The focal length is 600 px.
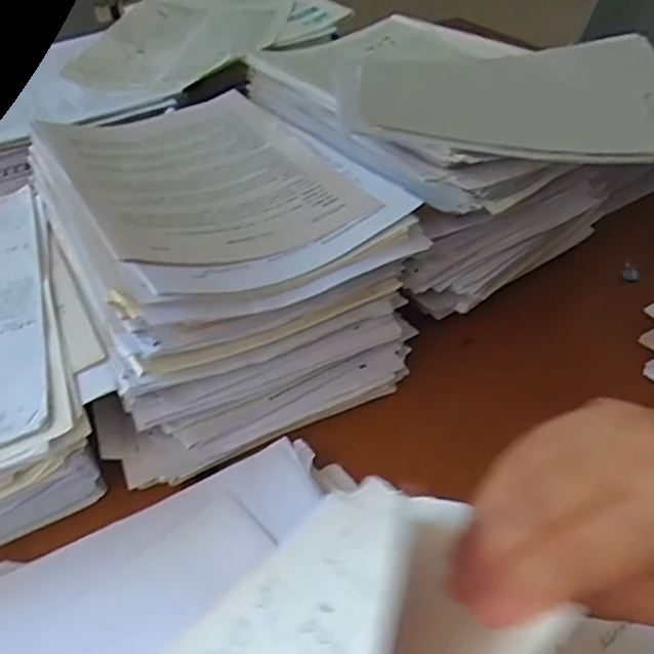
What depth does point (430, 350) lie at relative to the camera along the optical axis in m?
0.508

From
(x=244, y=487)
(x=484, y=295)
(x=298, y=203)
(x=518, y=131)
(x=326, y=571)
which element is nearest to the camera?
(x=326, y=571)

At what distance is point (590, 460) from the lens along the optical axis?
20.8 cm

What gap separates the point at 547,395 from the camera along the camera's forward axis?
0.496 metres

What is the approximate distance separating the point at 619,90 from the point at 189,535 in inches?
19.18

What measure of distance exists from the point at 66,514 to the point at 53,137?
0.314 meters

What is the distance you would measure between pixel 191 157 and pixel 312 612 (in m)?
0.384

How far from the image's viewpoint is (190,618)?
34.6 centimetres

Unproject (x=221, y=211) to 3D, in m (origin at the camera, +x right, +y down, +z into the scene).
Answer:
(-0.081, -0.089, 0.458)

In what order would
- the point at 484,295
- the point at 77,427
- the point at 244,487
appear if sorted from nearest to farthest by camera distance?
1. the point at 77,427
2. the point at 244,487
3. the point at 484,295

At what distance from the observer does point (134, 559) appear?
0.375m

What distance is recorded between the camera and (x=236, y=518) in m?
0.390

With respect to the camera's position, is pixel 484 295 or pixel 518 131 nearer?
pixel 484 295

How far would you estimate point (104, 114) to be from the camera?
1.989ft

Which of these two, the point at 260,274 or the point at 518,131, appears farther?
the point at 518,131

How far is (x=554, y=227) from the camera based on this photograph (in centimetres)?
54.7

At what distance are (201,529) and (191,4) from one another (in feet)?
2.472

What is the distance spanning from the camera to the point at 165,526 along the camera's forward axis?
39.0 centimetres

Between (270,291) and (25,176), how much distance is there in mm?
322

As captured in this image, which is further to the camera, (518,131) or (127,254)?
(518,131)

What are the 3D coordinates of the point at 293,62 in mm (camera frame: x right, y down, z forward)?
(-35, -275, 618)

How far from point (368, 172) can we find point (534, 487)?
0.316m

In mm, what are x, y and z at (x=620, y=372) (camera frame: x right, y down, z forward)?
(243, 38, 493)
